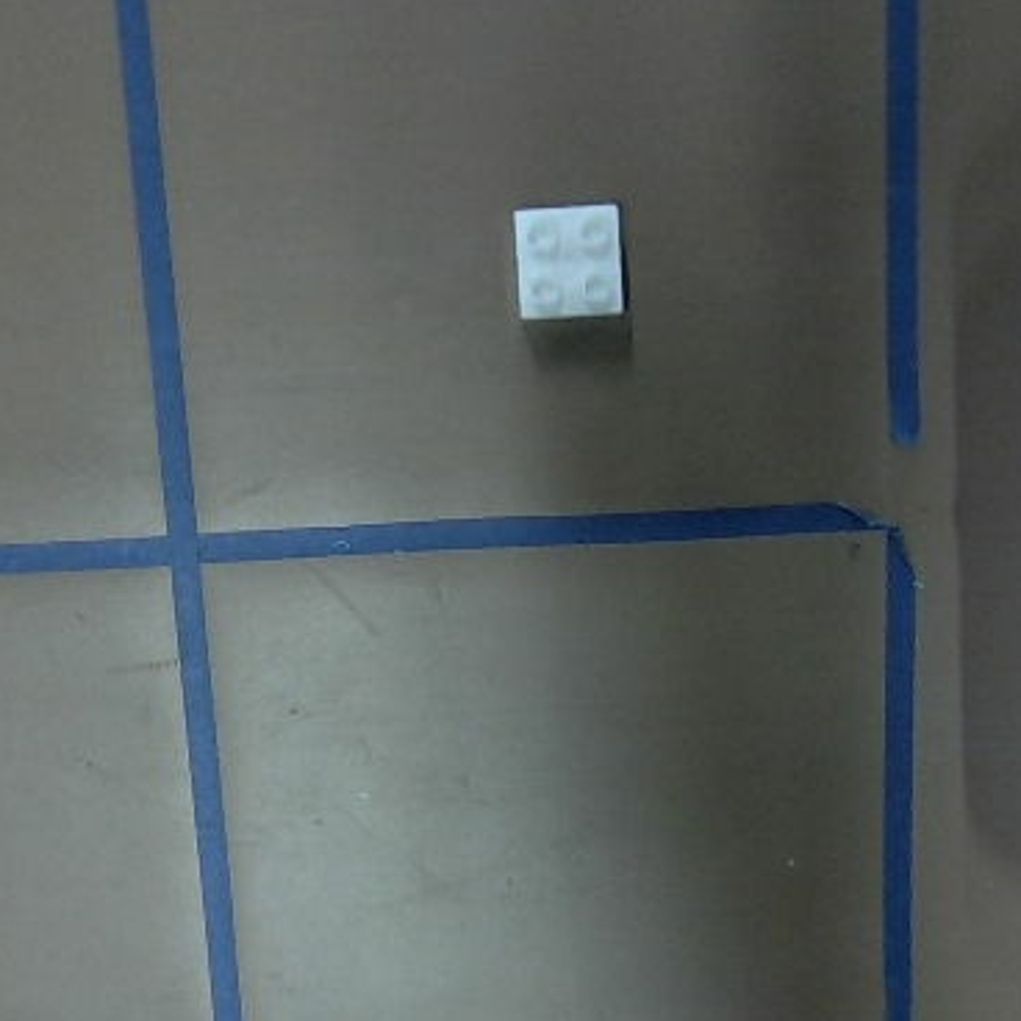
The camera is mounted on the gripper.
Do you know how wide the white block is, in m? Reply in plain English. Something like 0.031 meters.
